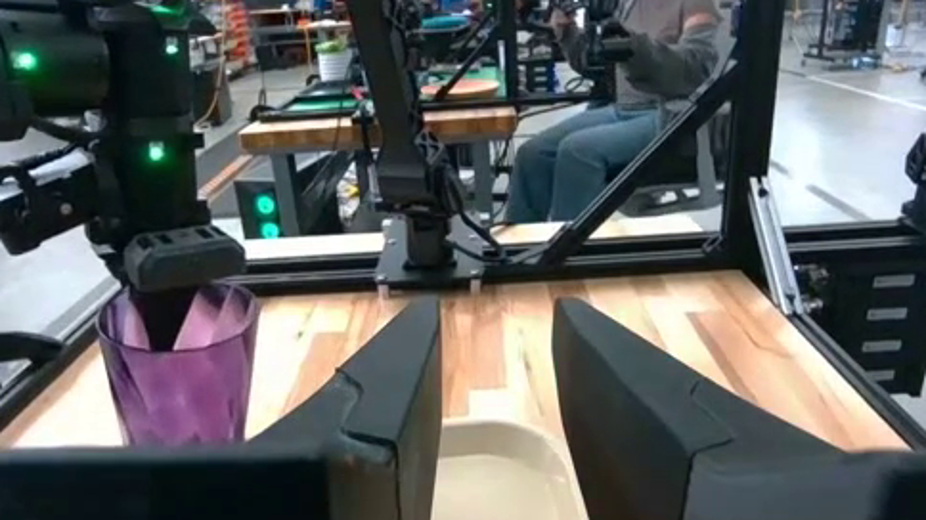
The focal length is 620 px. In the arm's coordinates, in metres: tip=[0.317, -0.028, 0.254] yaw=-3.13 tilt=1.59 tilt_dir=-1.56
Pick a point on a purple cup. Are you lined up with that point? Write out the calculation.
Purple cup: pixel (180, 389)
Where the gripper would land if it went straight down: below the image
Offset right in the image ≈ -0.178 m
Offset up in the image ≈ 0.203 m
Image right, in the arm's axes = (cos(yaw), sin(yaw)) = (cos(-3.13), sin(-3.13)) = (-1.000, -0.012)
Image up, in the arm's axes = (-sin(yaw), cos(yaw)) = (0.012, -1.000)
Move = offset right × image right + offset up × image up = -0.178 × (-1.000, -0.012) + 0.203 × (0.012, -1.000) = (0.180, -0.201) m
New position = tip + move = (0.317, -0.028) + (0.180, -0.201) = (0.497, -0.229) m
Length of the move = √(0.180² + (-0.201)²) = 0.270 m
Lined up (within 0.02 m)? 0.270 ≥ 0.02, so no
